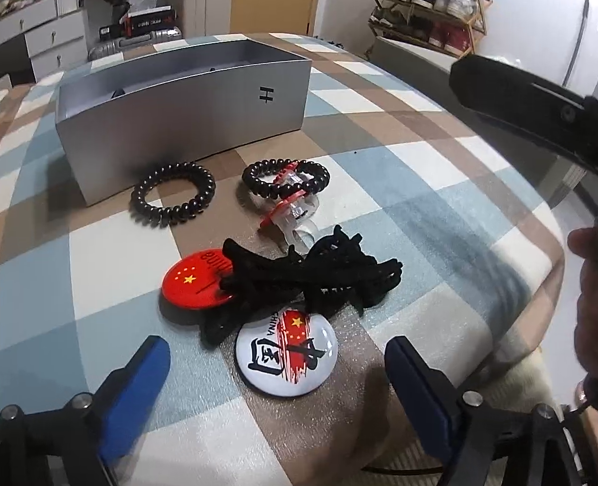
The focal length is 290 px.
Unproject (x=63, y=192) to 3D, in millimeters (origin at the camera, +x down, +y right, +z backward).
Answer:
(-40, -170, -160)

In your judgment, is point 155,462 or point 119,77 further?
point 119,77

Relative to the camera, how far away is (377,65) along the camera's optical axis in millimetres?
518

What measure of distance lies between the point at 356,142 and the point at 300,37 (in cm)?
48.2

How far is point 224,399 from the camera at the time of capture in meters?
0.102

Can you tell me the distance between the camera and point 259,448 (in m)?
0.091

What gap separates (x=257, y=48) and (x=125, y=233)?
205mm

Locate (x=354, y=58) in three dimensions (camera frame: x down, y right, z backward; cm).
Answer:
(-35.1, 11.0, -46.8)

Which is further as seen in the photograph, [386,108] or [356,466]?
[386,108]

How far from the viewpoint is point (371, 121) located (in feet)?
0.913

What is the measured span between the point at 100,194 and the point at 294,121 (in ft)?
0.524

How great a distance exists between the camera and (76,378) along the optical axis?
9.1 cm

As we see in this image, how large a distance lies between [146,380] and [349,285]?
0.093m

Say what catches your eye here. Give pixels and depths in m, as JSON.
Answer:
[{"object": "white badge", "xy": [287, 351], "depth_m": 0.112}, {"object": "grey open box", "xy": [182, 106], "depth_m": 0.156}, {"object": "red badge", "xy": [193, 281], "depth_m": 0.118}]

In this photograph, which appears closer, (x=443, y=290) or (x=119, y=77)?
(x=443, y=290)

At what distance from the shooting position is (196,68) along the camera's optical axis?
22.4 centimetres

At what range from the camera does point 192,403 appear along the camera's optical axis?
0.321 ft

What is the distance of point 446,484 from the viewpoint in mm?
38
